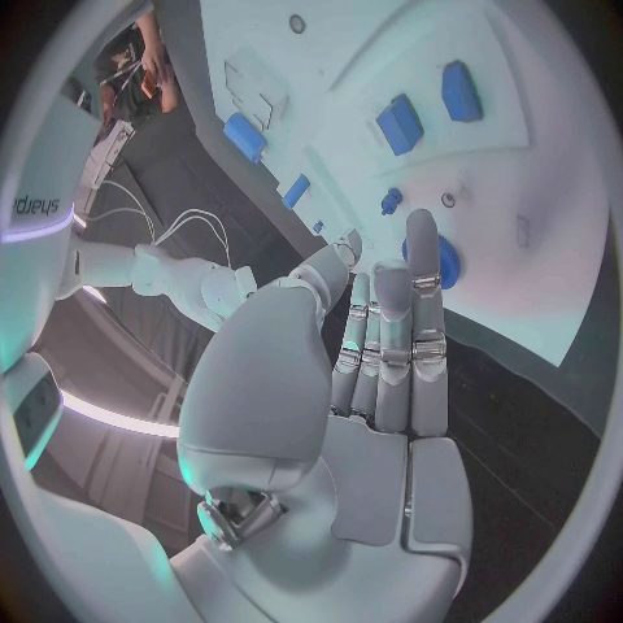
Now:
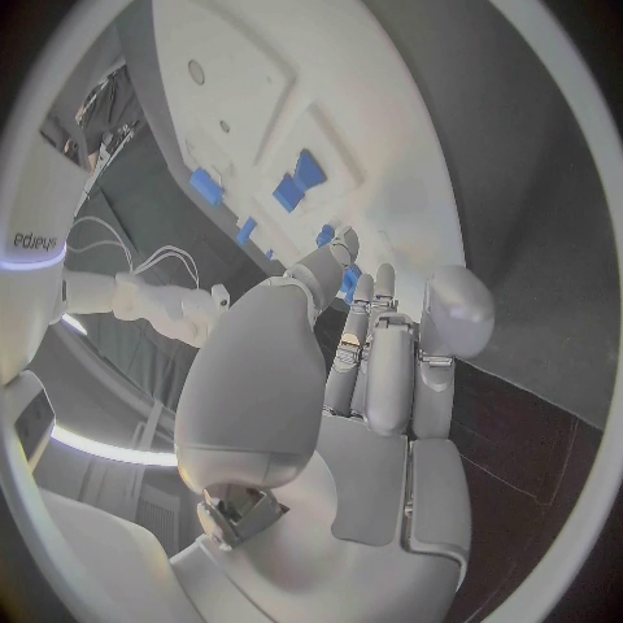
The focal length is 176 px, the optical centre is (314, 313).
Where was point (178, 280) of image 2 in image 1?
[203, 253]
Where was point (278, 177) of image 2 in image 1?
[377, 104]
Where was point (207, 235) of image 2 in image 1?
[235, 210]
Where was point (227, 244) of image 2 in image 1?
[256, 220]
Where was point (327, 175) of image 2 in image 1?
[480, 113]
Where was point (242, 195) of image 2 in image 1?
[293, 145]
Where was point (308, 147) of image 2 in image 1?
[459, 61]
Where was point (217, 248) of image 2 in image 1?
[245, 223]
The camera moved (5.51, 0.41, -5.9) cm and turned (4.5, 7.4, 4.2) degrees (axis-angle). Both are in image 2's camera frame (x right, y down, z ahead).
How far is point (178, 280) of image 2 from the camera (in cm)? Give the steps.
Match in image 1: (203, 253)
Lens distortion: too large to triangulate
Depth by eye ≈ 108.8 cm
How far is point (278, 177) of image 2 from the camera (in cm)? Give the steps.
Match in image 1: (377, 104)
Lens distortion: too large to triangulate
Depth by eye ≈ 14.8 cm
